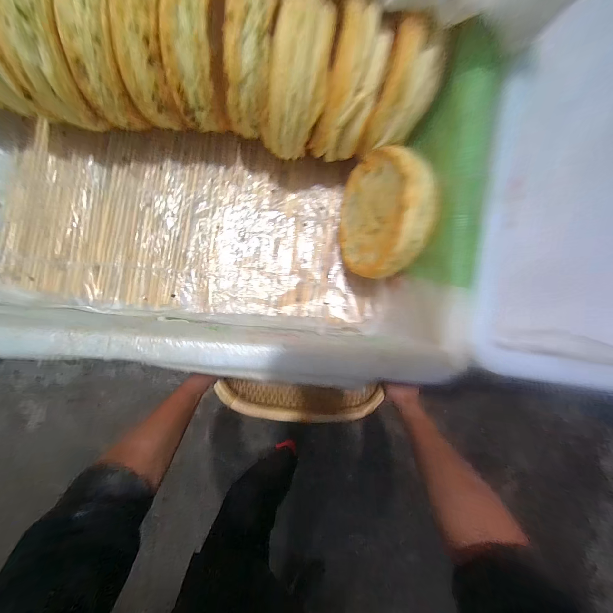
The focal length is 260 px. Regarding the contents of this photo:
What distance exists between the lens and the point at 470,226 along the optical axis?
157 mm

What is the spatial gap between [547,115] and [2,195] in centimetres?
85.6

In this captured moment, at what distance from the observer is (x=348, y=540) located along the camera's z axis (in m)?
1.117

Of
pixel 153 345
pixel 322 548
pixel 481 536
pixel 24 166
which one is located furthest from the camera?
pixel 322 548

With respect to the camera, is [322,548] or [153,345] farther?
[322,548]

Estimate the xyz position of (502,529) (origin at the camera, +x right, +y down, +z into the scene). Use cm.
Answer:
(25.0, 28.5, 32.9)

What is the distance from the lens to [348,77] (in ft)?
0.582

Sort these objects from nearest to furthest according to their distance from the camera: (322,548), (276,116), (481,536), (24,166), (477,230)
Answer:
(477,230) → (276,116) → (24,166) → (481,536) → (322,548)

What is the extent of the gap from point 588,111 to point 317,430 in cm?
133.4

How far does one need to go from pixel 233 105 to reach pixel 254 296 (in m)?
0.152

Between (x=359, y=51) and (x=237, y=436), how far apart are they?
1.207 metres

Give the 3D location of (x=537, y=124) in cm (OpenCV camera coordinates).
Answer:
(47.7, -37.6, 53.3)

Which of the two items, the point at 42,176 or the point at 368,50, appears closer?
the point at 368,50

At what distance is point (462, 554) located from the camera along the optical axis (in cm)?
34.3

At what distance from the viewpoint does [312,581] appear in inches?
42.34

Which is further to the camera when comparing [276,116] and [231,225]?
[231,225]

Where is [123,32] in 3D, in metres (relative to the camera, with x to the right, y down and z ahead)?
(-0.115, -0.172, 0.162)

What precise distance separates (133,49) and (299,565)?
1568mm

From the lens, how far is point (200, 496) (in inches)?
40.92

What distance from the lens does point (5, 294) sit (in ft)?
0.743

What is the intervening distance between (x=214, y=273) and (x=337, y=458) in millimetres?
1246

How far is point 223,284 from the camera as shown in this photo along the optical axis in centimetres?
24.8

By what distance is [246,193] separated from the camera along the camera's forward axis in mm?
254
